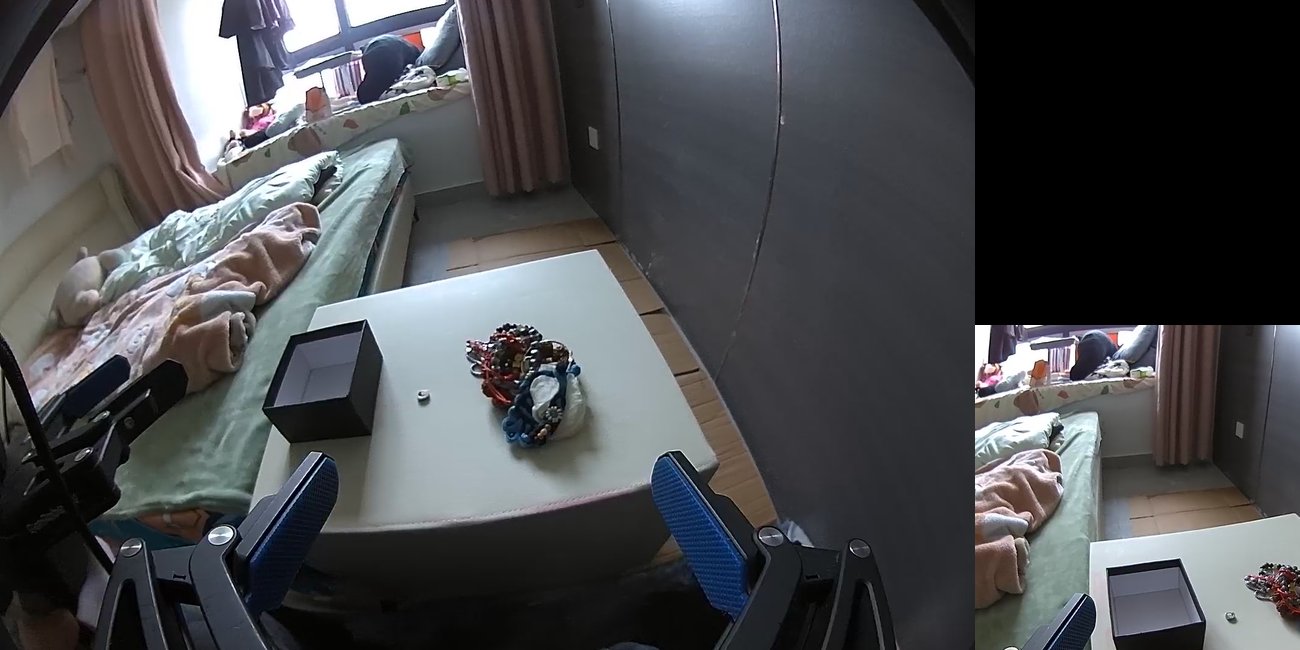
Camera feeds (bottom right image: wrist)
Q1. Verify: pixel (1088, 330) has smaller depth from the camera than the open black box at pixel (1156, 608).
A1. No

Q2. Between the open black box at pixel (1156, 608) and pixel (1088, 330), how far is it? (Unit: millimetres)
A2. Roughly 2724 millimetres.

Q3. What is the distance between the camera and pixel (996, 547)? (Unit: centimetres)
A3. The depth is 39.0 centimetres.

